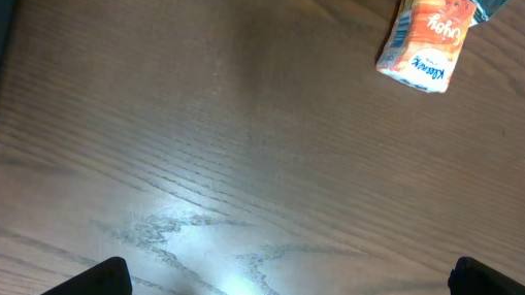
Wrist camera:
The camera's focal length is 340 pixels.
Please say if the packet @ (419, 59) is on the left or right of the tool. right
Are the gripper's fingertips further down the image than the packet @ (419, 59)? yes
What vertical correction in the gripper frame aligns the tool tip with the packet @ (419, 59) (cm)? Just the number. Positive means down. -2.9
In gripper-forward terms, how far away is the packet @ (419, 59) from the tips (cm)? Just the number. 18.8
